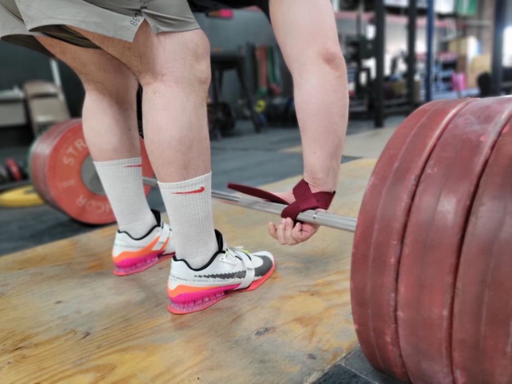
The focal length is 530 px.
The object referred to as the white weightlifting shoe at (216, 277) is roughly 0.31 m long.
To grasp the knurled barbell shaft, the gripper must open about 0.03 m.
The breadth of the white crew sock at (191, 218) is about 0.11 m.
